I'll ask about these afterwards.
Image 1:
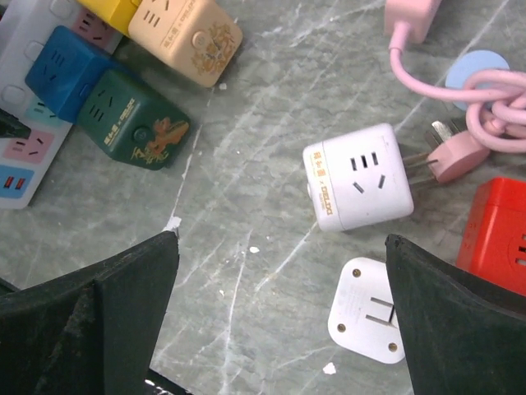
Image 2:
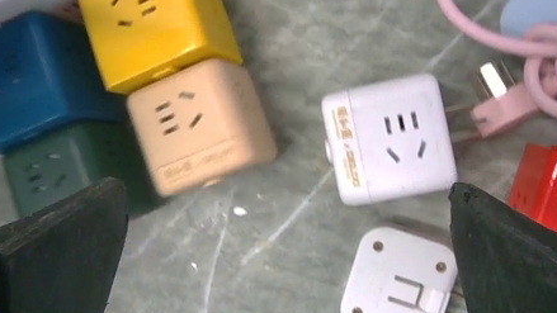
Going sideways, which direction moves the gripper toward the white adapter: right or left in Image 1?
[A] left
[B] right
[B] right
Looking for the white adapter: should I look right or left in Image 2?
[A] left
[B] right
[B] right
